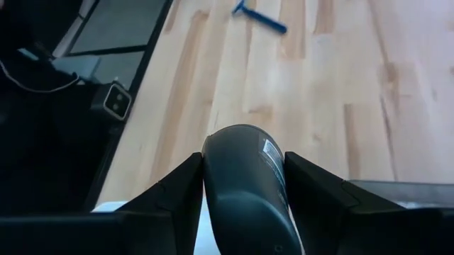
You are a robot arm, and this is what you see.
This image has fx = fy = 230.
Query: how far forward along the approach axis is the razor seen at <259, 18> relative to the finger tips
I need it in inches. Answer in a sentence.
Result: The razor seen at <259, 18> lies ahead of the gripper tips, along the gripper axis, by 13.5 inches.
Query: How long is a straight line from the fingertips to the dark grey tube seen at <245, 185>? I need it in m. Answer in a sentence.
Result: The dark grey tube seen at <245, 185> lies roughly 0.035 meters from the fingertips.
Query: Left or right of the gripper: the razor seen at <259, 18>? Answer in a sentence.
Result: Aligning the TCP with the razor seen at <259, 18> requires a shift to the right.
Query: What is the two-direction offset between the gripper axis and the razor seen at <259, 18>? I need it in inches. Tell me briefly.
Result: The gripper should go 1.8 inches right and 3.6 inches up.
